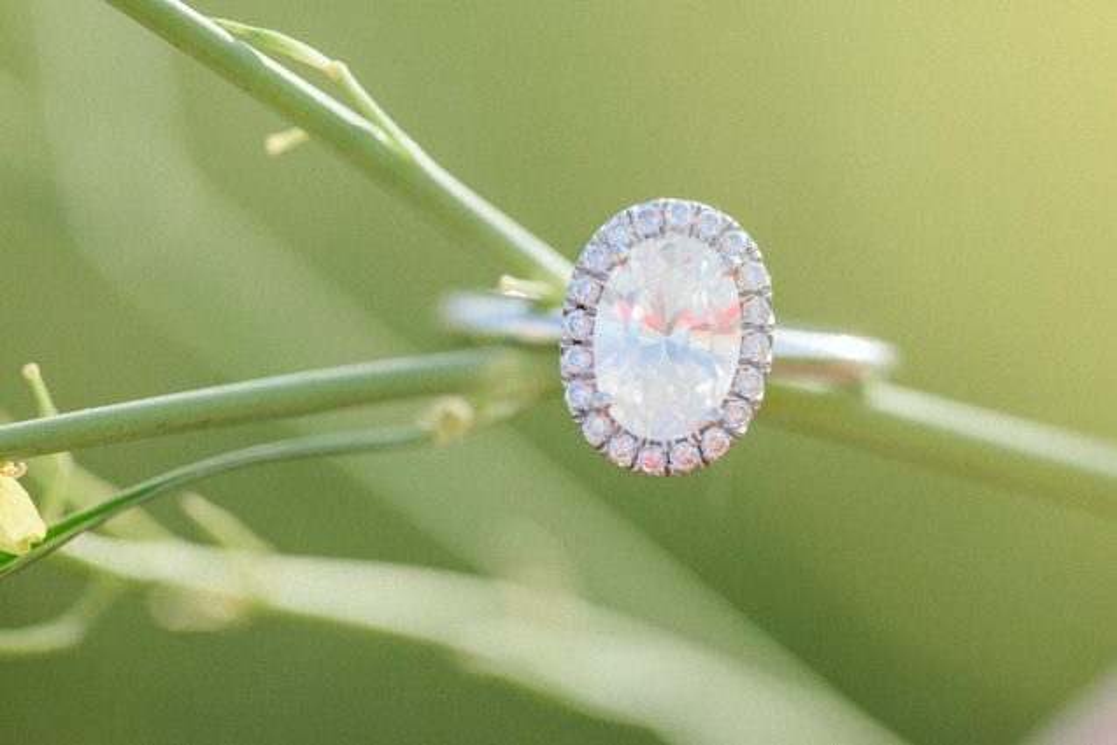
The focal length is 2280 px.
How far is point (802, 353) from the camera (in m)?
0.098
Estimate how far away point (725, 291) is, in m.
0.091
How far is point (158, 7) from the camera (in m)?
0.079
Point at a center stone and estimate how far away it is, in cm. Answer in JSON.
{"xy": [667, 337], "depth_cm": 9.1}
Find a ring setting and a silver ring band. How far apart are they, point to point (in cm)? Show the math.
Ring setting: at (665, 337), depth ~ 9.1 cm
Silver ring band: at (784, 354), depth ~ 9.7 cm
Gap in the image plane ~ 0.5 cm
Depth gap = 9.7 - 9.1 = 0.6 cm
Distance = sqrt(gap in the image plane**2 + depth gap**2) = sqrt(0.5**2 + 0.6**2) = 0.8 cm
